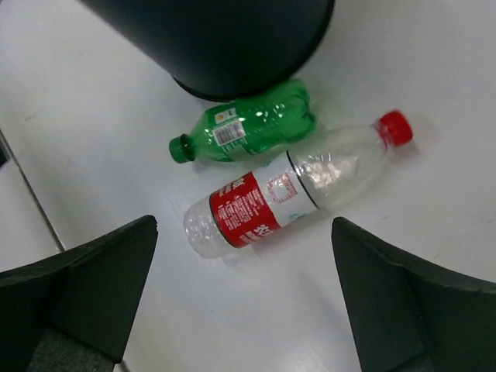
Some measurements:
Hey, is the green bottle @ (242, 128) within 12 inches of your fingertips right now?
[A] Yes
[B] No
[A]
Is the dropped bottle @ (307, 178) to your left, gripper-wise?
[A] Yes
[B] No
[B]
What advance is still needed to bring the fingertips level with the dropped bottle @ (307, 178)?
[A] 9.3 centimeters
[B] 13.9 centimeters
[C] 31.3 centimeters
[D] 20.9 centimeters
[A]
